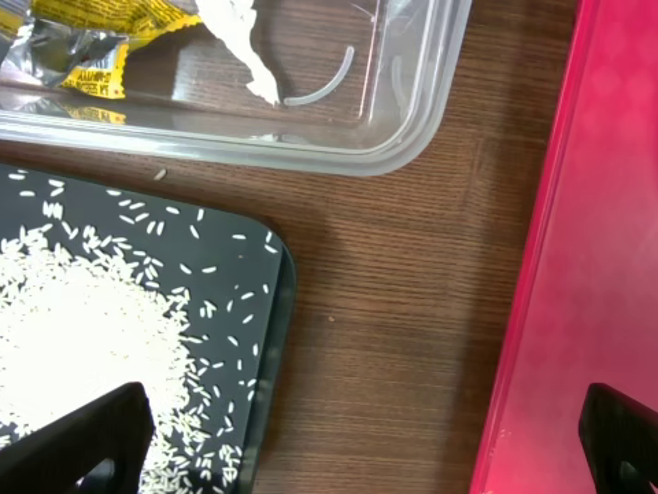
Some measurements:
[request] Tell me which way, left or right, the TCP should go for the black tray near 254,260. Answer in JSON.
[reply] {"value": "left"}
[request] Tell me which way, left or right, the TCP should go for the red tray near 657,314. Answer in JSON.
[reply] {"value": "right"}
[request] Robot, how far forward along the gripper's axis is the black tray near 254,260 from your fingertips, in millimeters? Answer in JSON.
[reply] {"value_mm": 119}
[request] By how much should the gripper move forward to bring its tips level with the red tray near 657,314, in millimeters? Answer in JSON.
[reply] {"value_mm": 131}
